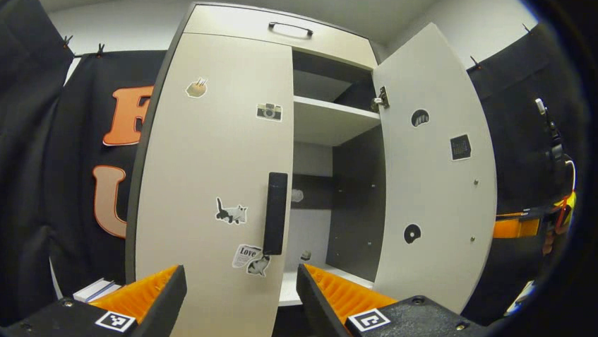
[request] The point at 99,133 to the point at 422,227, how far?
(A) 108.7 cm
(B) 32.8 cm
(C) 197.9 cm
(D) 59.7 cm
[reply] (A) 108.7 cm
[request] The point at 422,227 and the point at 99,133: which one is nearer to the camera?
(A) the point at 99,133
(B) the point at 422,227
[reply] (B) the point at 422,227
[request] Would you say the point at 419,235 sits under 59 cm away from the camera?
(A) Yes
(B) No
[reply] (A) Yes
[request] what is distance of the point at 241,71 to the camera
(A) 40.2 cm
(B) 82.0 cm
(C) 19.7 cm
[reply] (A) 40.2 cm
